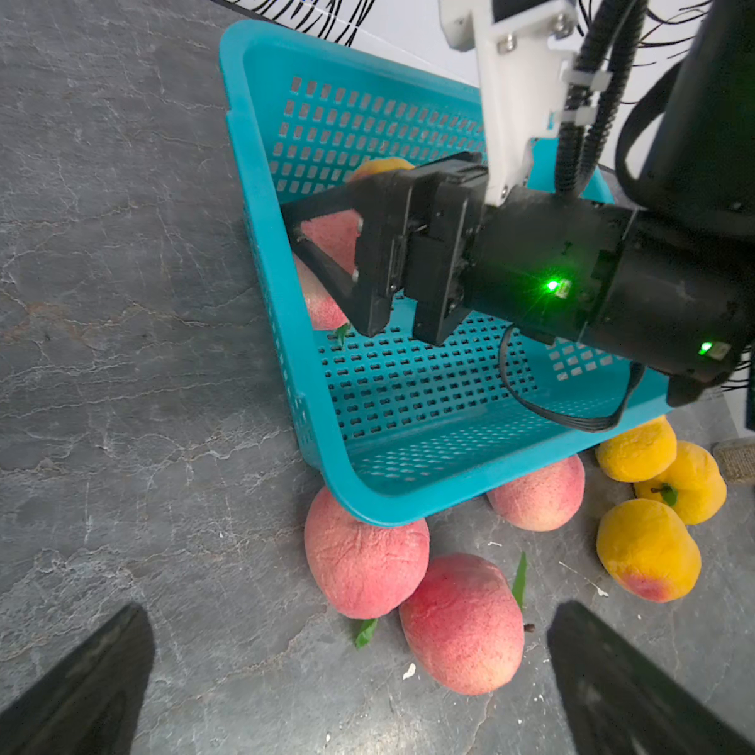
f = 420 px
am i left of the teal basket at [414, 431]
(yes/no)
yes
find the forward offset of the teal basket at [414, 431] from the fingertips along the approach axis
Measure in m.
0.221 metres
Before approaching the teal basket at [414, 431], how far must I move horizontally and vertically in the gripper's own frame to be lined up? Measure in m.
0.051 metres to the right, 0.097 metres down
